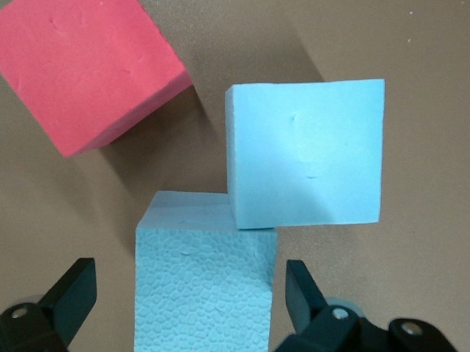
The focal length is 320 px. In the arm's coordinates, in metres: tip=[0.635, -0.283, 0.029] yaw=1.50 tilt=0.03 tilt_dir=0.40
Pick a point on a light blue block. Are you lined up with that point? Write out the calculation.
Light blue block: pixel (205, 270)
Going straight down, the gripper lands at: (190, 277)
Offset right in the picture ≈ 0.008 m
Offset up in the picture ≈ 0.016 m
Picture right, in the arm's axes = (cos(yaw), sin(yaw)) = (cos(1.50), sin(1.50)) = (0.071, 0.997)
Picture up, in the arm's axes = (-sin(yaw), cos(yaw)) = (-0.997, 0.071)
Move = offset right · picture right + offset up · picture up = 0.008 · (0.071, 0.997) + 0.016 · (-0.997, 0.071) = (-0.015, 0.009) m
New position = tip + move = (0.635, -0.283) + (-0.015, 0.009) = (0.620, -0.274) m
Length of the move = √((-0.015)² + 0.009²) = 0.017 m
Lined up (within 0.02 m)? 0.017 < 0.02, so yes
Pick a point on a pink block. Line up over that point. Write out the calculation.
Pink block: pixel (76, 44)
Going straight down, the gripper lands at: (190, 277)
Offset right in the picture ≈ -0.040 m
Offset up in the picture ≈ 0.109 m
Picture right, in the arm's axes = (cos(yaw), sin(yaw)) = (cos(1.50), sin(1.50)) = (0.071, 0.997)
Picture up, in the arm's axes = (-sin(yaw), cos(yaw)) = (-0.997, 0.071)
Move = offset right · picture right + offset up · picture up = -0.040 · (0.071, 0.997) + 0.109 · (-0.997, 0.071) = (-0.112, -0.032) m
New position = tip + move = (0.635, -0.283) + (-0.112, -0.032) = (0.523, -0.315) m
Length of the move = √((-0.112)² + (-0.032)²) = 0.116 m
Lined up before the move (within 0.02 m)? 0.116 ≥ 0.02, so no
